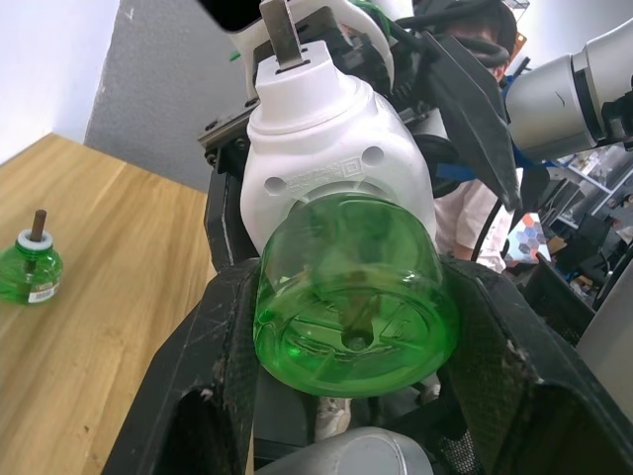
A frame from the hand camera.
What's the camera depth reading for the green liquid bottle at (347, 297)?
1) 2.8 centimetres
2) 12.9 centimetres
3) 7.7 centimetres
4) 4.6 centimetres
Answer: 3
How far from the camera would you say the spot at pixel (381, 440) is?
1) 33.5 centimetres
2) 157.7 centimetres
3) 15.4 centimetres
4) 72.6 centimetres
Answer: 1
How far into the scene is the spot at pixel (527, 429), counting from the camera?
1) 11.0 centimetres
2) 6.1 centimetres
3) 19.9 centimetres
4) 36.0 centimetres
Answer: 2
How much farther into the scene does the spot at pixel (94, 240) lie than the spot at pixel (626, 112)?
1) 18.0 centimetres
2) 12.8 centimetres
3) 25.3 centimetres
Answer: 1
What's the camera's distance to the spot at pixel (157, 305)?
1) 68.6 centimetres
2) 129.9 centimetres
3) 36.2 centimetres
Answer: 3
In this picture, how far from the camera is the spot at pixel (56, 182)?
1) 16.0 centimetres
2) 9.6 centimetres
3) 44.5 centimetres
4) 26.7 centimetres
Answer: 3
does the spot at pixel (495, 147) sit further than 20 centimetres away from the lens
1) No
2) Yes
Answer: 1
